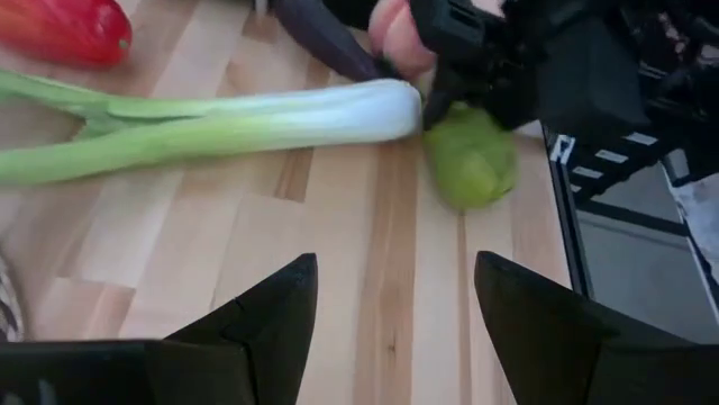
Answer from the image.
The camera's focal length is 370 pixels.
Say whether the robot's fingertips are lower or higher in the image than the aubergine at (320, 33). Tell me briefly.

The robot's fingertips are lower in the image.

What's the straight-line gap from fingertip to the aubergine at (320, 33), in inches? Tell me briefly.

The separation between the fingertips and the aubergine at (320, 33) measures 11.3in.

